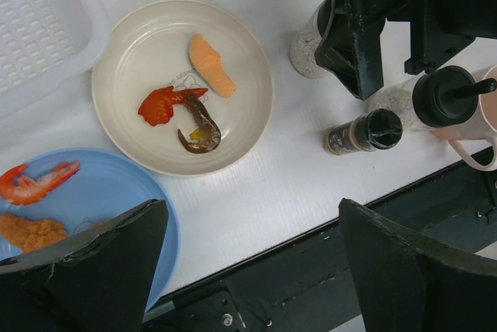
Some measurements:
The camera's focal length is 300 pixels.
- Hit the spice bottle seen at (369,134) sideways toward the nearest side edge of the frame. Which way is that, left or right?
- right
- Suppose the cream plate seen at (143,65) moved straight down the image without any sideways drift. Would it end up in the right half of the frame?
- no
